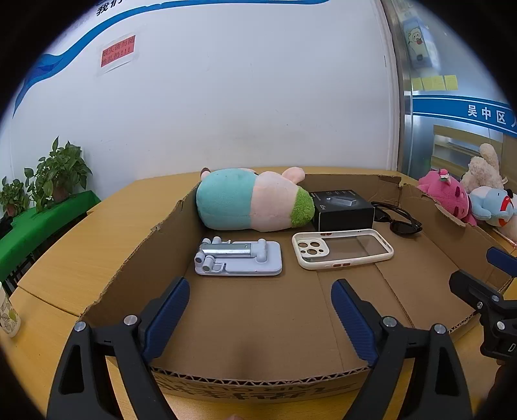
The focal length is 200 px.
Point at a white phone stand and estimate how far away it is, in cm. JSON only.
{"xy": [216, 257], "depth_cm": 24.2}
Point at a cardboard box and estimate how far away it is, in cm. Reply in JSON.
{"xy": [342, 209], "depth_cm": 29.4}
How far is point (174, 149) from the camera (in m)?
0.805
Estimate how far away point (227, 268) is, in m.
0.231
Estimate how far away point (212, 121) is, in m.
0.761
